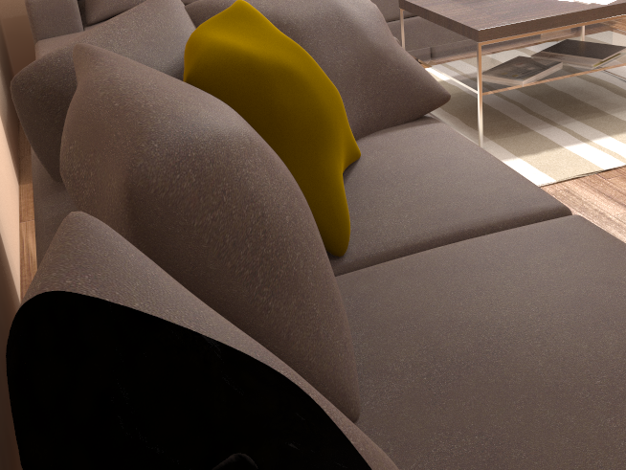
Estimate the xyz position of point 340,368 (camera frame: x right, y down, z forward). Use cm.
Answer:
(5, 22, 145)

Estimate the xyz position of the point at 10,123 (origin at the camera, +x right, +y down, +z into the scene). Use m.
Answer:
(-1.57, -0.58, 4.36)

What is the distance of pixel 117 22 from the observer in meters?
2.18

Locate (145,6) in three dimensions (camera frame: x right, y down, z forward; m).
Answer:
(-0.46, -0.64, 2.33)

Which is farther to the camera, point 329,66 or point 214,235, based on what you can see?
point 329,66

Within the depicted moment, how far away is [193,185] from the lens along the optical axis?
124 cm

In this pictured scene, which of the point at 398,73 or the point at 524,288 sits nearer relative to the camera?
the point at 524,288

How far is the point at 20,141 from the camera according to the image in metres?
4.62

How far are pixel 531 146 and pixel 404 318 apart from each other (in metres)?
2.35

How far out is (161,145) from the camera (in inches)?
47.9

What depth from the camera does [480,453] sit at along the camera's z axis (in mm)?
1339

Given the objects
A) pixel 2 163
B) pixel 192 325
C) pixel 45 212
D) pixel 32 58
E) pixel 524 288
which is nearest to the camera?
pixel 192 325

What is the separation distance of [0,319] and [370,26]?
4.71ft

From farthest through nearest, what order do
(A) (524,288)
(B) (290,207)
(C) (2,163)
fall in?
(C) (2,163) → (A) (524,288) → (B) (290,207)

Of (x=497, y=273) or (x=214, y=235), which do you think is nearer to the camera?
(x=214, y=235)

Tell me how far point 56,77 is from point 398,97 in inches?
44.6

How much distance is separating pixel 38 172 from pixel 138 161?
100 cm

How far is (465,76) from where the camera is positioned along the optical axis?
399 cm

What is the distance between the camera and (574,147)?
376 cm

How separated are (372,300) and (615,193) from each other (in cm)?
192

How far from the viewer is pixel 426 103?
8.87ft

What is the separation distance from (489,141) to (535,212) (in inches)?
75.2

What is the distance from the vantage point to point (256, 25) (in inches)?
85.0
